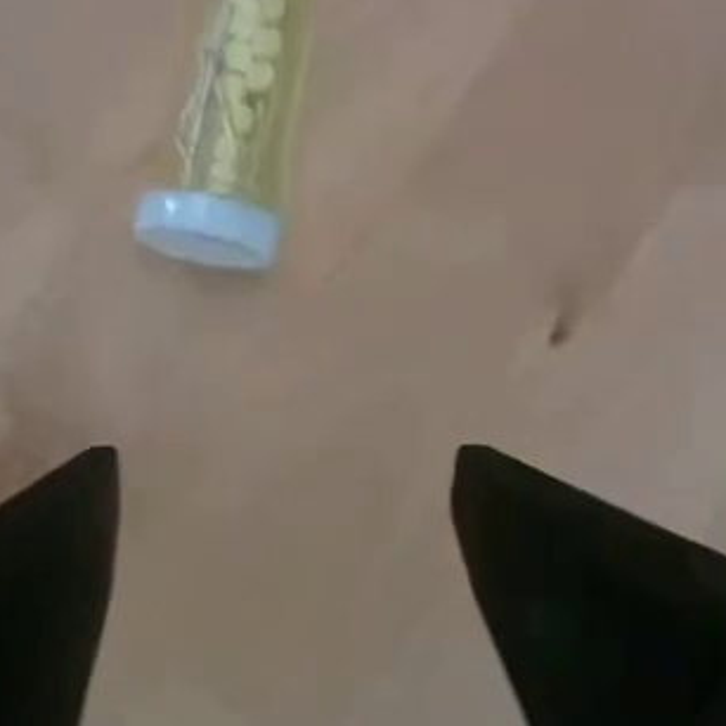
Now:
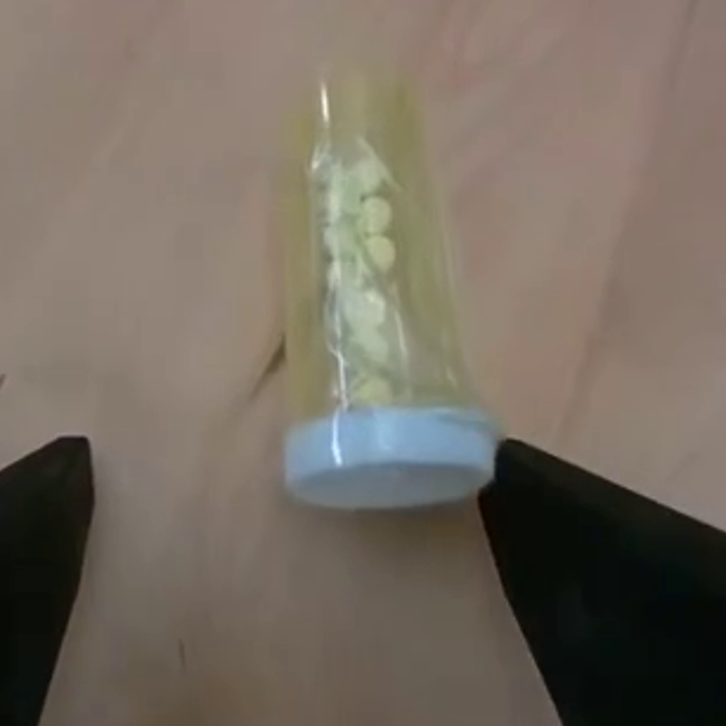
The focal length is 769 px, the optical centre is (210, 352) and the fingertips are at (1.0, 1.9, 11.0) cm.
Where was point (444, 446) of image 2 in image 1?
[240, 231]
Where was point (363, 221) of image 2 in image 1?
[255, 45]
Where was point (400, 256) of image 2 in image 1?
[275, 81]
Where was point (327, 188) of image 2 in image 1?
[236, 8]
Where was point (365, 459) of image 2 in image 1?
[179, 228]
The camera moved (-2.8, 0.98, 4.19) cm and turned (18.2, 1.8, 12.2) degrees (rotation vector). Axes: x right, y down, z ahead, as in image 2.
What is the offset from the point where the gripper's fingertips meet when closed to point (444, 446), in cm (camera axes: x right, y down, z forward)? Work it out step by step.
In image 1: (240, 231)
Lens distortion: small
Corrected for the turn = (240, 231) rotated by (-18.2, -1.8, -12.2) degrees = (216, 474)
Parallax in x = 216 - 444 = -228 px
Pixels from centre = 216 - 210 = 6 px
Depth = (focal length × move right - pixels from centre × move ahead) / parallax = (769 × (-2.8) - 6 × 4.19) / (-228) = (-2153.2 - 25.14) / (-228) = -2178.34 / (-228) = 9.6 cm
Right of the camera = (x - centre x) × depth / focal length = (444 - 210) × 9.6 / 769 = 2.9 cm
Down from the camera = (y - centre y) × depth / focal length = (446 - 352) × 9.6 / 769 = 1.2 cm
Offset = (right, down, depth) - fingertips = (2.9, 1.2, 9.6) - (1.0, 1.9, 11.0) = (1.9, -0.7, -1.4) cm
Between the fingers? maybe
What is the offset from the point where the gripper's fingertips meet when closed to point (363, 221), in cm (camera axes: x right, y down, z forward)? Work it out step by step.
In image 1: (255, 45)
Lens distortion: small
Corrected for the turn = (255, 45) rotated by (-18.2, -1.8, -12.2) degrees = (192, 303)
Parallax in x = 192 - 363 = -171 px
Pixels from centre = 192 - 210 = -18 px
Depth = (focal length × move right - pixels from centre × move ahead) / parallax = (769 × (-2.8) - (-18) × 4.19) / (-171) = (-2153.2 - (-75.42)) / (-171) = -2077.78 / (-171) = 12.2 cm
Right of the camera = (x - centre x) × depth / focal length = (363 - 210) × 12.2 / 769 = 2.4 cm
Down from the camera = (y - centre y) × depth / focal length = (221 - 352) × 12.2 / 769 = -2.1 cm
Offset = (right, down, depth) - fingertips = (2.4, -2.1, 12.2) - (1.0, 1.9, 11.0) = (1.4, -4.0, 1.2) cm
Between the fingers? no
